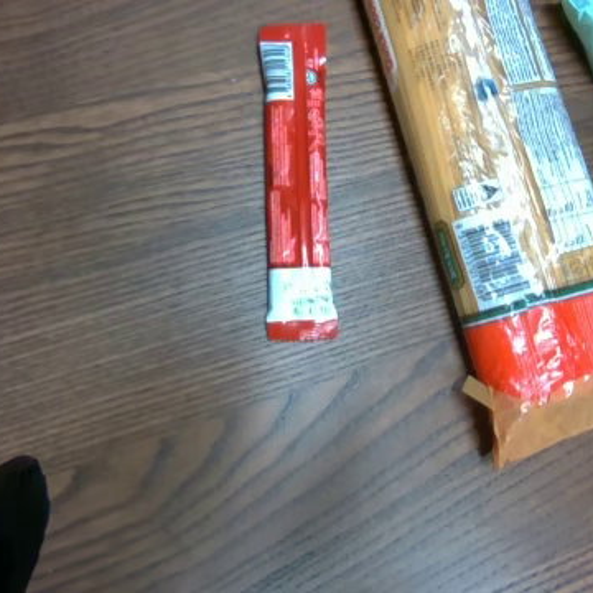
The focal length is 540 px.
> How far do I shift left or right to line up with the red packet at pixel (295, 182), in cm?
For the red packet at pixel (295, 182): 1.2 cm left.
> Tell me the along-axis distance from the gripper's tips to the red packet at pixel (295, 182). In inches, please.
Something like 7.2 in.
